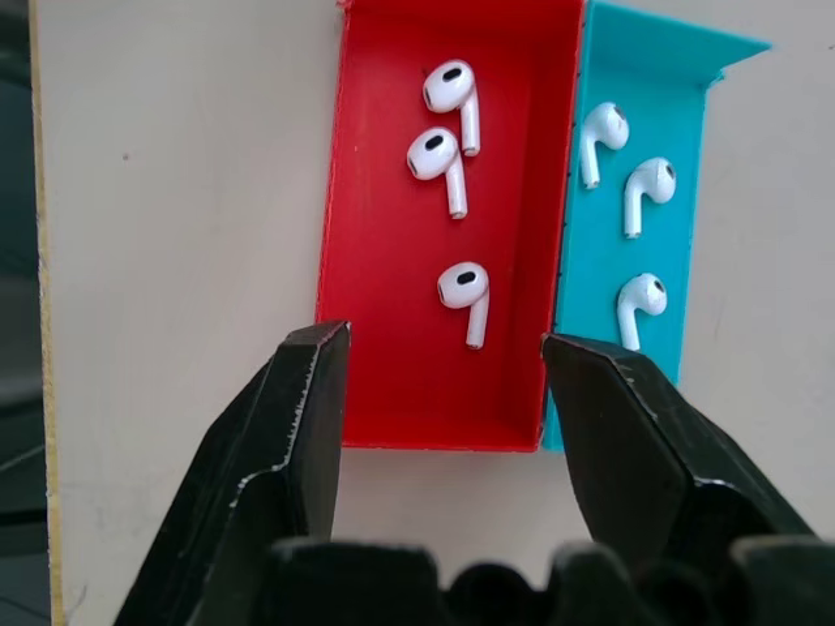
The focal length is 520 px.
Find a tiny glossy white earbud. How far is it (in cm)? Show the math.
Pixel: (642, 294)
Opposite edges: (620, 333), (657, 277)
Size in pixels = √((657 - 620)² + (333 - 277)²) = 67 px
Physical size ≈ 2.6 cm
Depth = focal length · physical size / size in pixels = 520 · 2.6 / 67 = 20.2 cm
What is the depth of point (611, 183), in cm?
20.3
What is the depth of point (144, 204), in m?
0.170
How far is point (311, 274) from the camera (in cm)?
18.2
